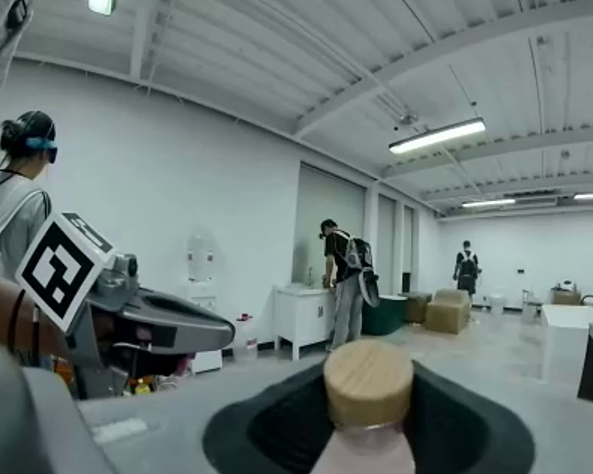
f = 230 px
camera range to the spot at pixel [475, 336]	2.63m
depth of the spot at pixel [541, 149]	1.72m
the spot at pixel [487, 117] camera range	1.90m
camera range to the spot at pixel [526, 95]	1.34m
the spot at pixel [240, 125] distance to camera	2.75m
